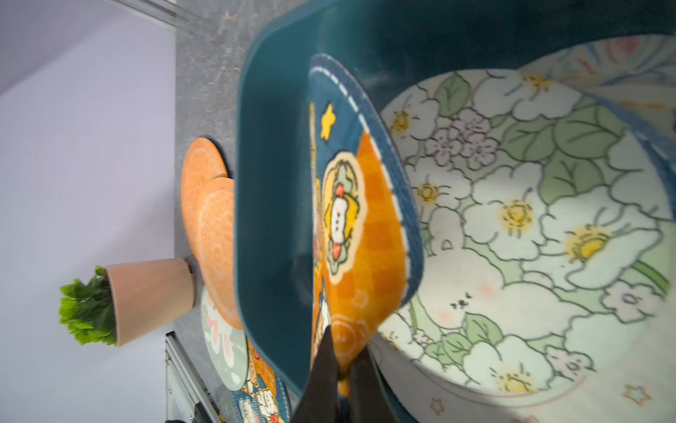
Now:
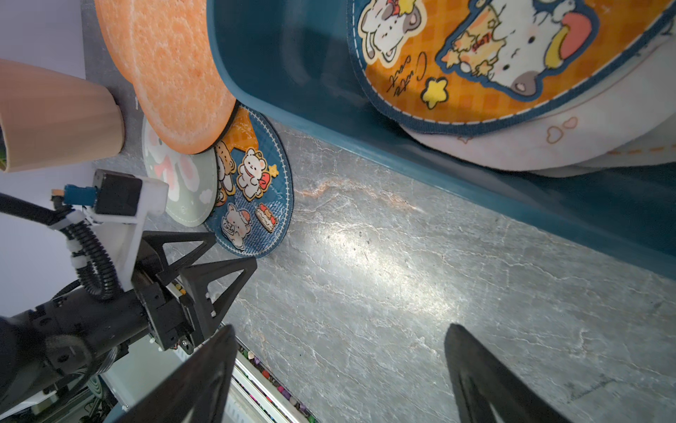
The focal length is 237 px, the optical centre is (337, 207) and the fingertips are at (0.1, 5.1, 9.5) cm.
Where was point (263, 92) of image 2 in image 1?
[269, 342]
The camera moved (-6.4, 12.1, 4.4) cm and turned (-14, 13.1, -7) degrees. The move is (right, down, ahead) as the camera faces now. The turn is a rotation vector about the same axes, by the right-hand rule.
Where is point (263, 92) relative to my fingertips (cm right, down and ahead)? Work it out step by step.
In image 1: (269, 342)
Lens distortion: small, but non-square pixels can throw off triangulation
Depth by eye ≈ 16.2 cm
Right of the camera ≈ -5.1 cm
Down from the camera ≈ -7.3 cm
From the fingertips = (right, down, depth) - fingertips = (-5.1, -7.3, 16.2) - (0.1, 5.1, 9.5) = (-5.2, -12.4, 6.7) cm
Between the fingers? no
